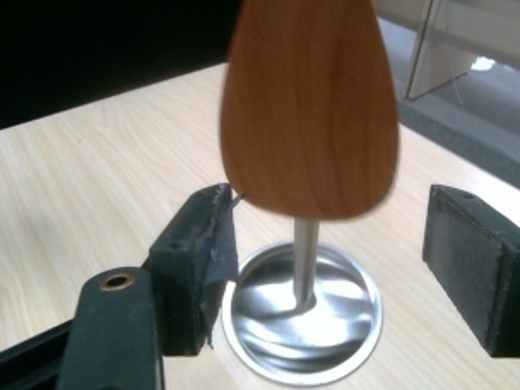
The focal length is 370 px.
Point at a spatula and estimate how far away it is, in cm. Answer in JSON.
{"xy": [310, 134], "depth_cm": 15.0}
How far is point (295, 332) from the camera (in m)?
0.320
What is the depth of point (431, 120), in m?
1.819
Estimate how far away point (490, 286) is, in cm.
7.4
